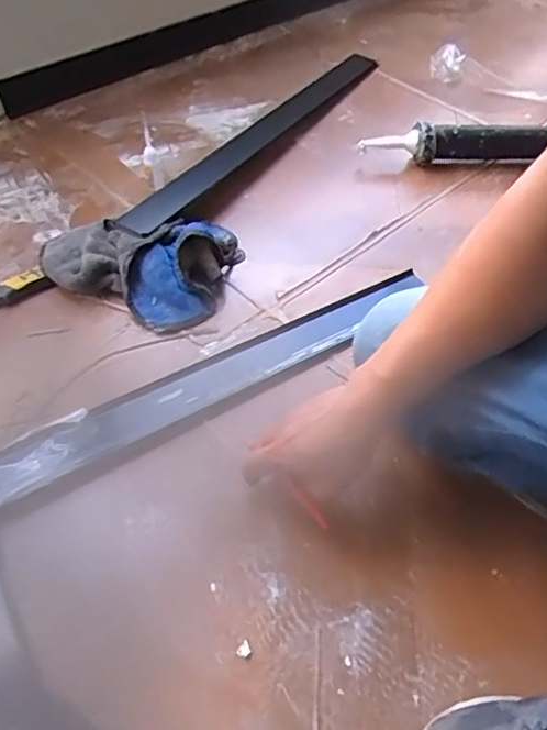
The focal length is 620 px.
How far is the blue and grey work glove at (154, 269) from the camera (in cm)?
78.2
